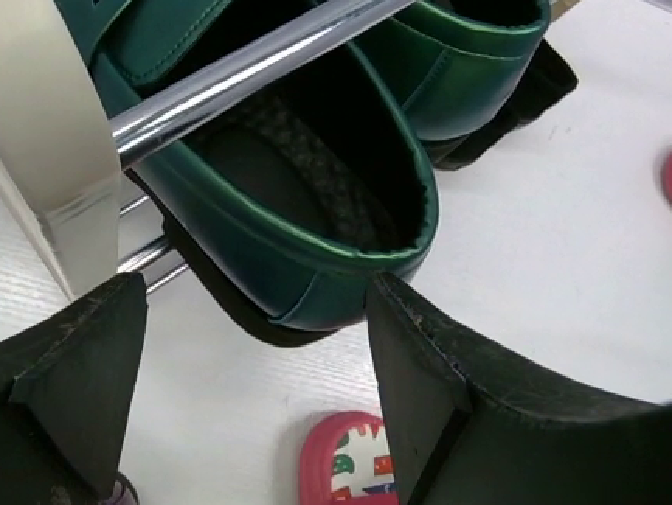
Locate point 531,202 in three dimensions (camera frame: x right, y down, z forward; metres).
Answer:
(0.179, -0.046, 0.576)

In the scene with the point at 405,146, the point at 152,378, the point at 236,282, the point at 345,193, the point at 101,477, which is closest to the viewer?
the point at 101,477

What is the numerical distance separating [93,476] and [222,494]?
0.357 metres

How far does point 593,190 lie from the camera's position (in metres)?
0.603

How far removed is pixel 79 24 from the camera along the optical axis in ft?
0.673

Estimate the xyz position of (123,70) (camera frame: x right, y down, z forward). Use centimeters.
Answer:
(-7.3, -6.3, 20.1)

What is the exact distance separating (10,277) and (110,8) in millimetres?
278

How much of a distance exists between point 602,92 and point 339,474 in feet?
1.521

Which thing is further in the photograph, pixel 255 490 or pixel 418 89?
pixel 255 490

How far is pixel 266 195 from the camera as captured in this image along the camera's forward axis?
0.798 ft

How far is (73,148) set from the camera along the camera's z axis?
94 millimetres

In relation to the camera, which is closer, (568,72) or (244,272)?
(244,272)

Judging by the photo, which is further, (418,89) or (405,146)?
(418,89)

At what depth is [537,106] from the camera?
1.622 ft

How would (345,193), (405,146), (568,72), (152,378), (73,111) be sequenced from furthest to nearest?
1. (568,72)
2. (152,378)
3. (345,193)
4. (405,146)
5. (73,111)

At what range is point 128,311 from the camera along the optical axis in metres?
0.128

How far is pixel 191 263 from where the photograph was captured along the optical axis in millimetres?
255

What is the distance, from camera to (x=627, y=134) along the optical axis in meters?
0.633

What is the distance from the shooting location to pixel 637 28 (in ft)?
2.197

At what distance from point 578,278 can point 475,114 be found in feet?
1.204

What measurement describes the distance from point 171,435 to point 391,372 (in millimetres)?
353

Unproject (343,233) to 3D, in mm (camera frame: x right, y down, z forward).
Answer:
(3, -7, 239)

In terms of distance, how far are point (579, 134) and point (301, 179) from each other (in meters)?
0.450
